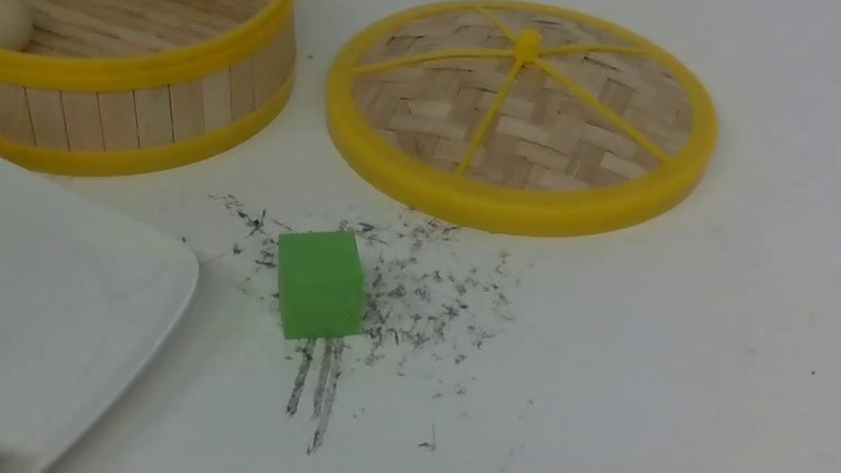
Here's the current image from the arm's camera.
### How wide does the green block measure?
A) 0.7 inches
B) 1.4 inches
B

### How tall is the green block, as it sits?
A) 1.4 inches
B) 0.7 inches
A

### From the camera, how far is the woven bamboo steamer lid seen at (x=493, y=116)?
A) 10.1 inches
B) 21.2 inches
B

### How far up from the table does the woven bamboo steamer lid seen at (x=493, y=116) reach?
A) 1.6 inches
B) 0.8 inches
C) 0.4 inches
A

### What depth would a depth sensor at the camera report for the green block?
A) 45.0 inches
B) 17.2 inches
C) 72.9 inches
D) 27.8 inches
B

